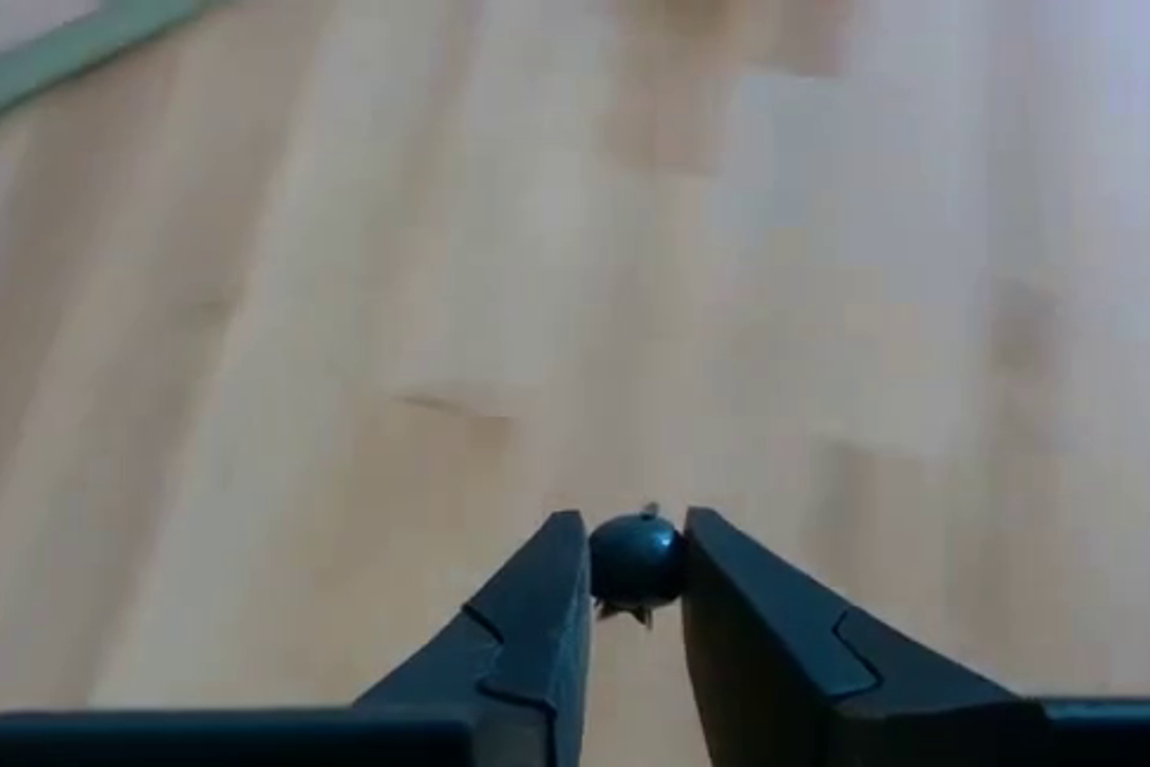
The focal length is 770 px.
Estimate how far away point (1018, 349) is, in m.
0.235
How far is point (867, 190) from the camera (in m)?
0.248
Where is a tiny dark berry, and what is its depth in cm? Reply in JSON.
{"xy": [635, 557], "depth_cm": 10.0}
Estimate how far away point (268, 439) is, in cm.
21.2
